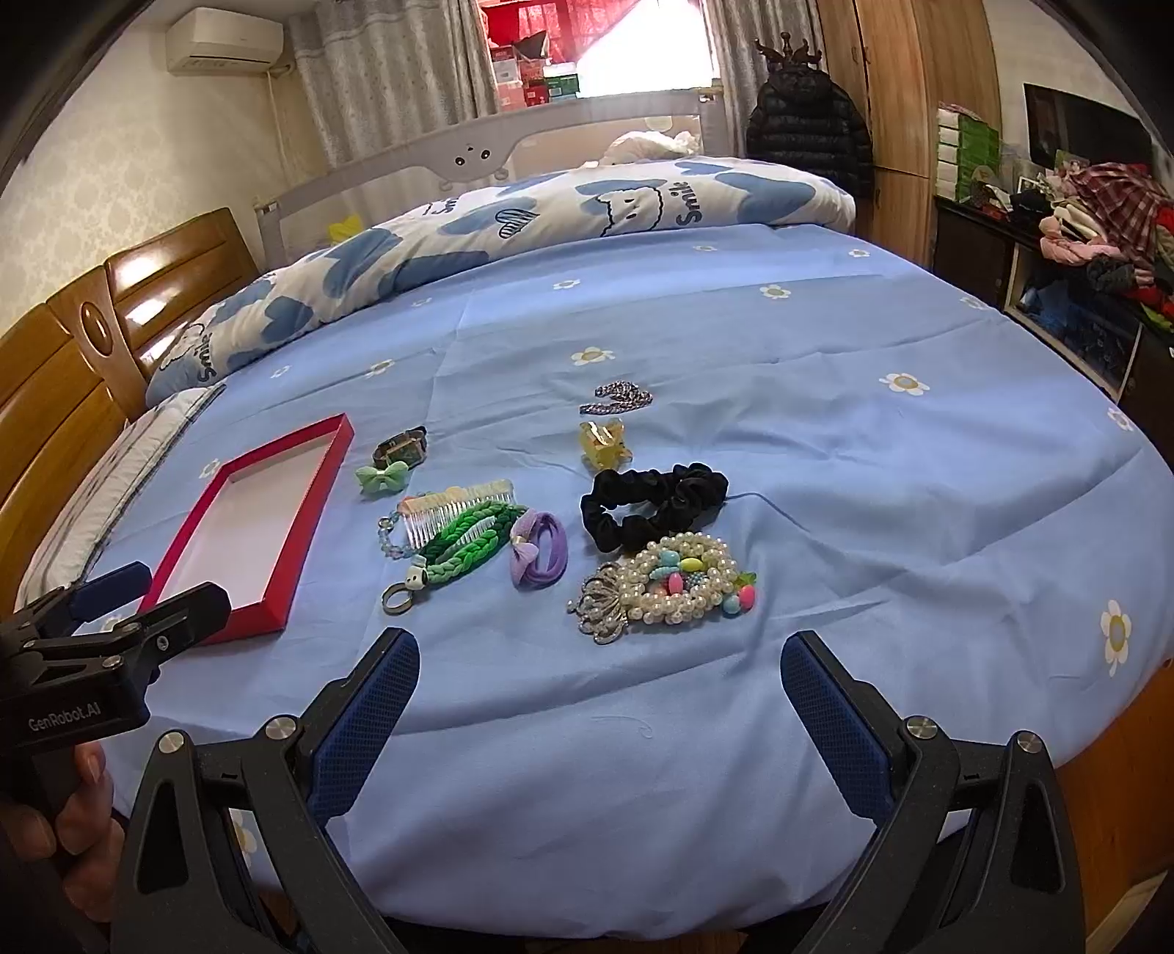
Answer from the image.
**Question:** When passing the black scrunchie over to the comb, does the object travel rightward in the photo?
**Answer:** No.

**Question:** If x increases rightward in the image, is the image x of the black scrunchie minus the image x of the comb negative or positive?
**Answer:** Positive.

